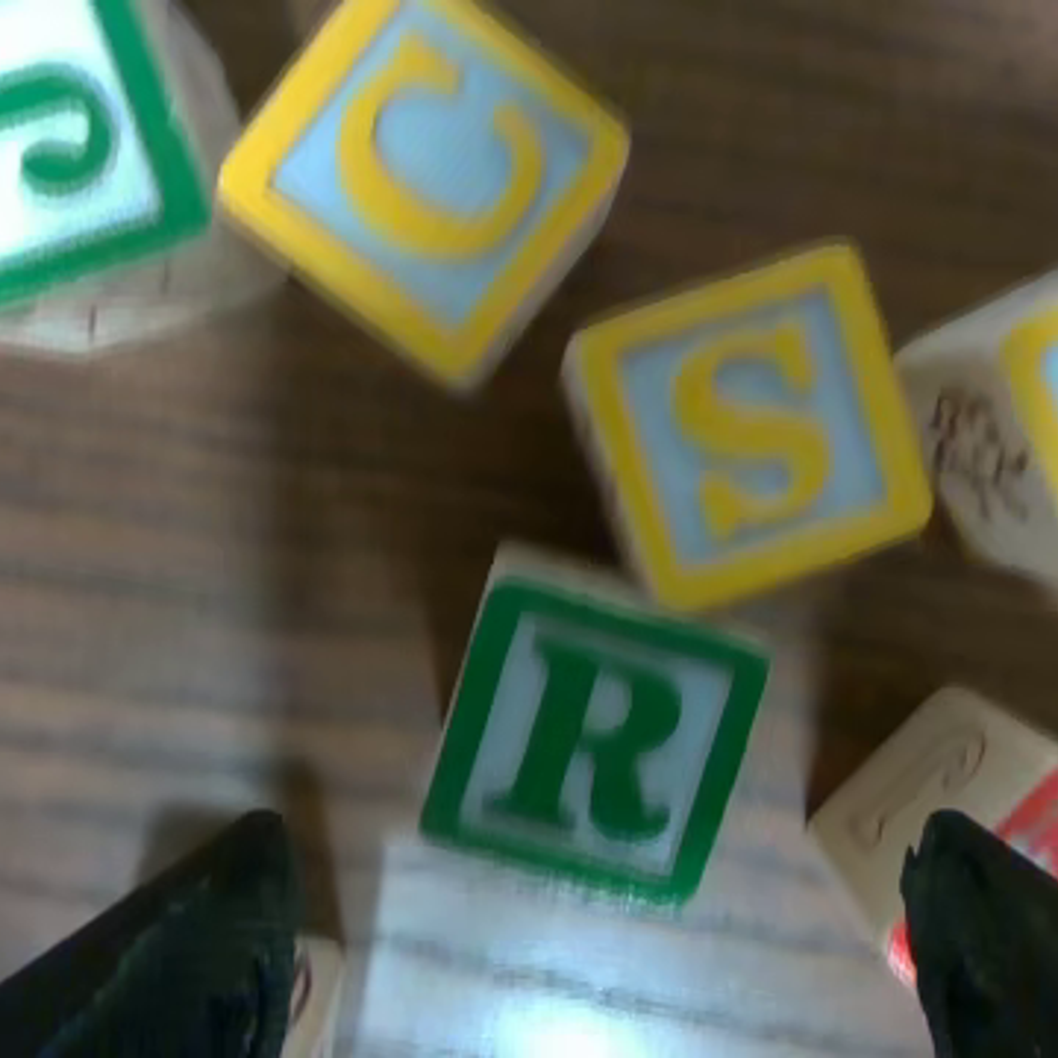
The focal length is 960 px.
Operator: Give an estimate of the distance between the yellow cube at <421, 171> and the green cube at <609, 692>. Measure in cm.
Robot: Approximately 5.4 cm.
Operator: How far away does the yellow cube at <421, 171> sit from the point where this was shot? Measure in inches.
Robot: Approximately 3.6 in.
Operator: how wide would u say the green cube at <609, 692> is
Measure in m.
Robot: Approximately 0.030 m.
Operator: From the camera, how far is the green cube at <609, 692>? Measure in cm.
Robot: Approximately 9.6 cm.
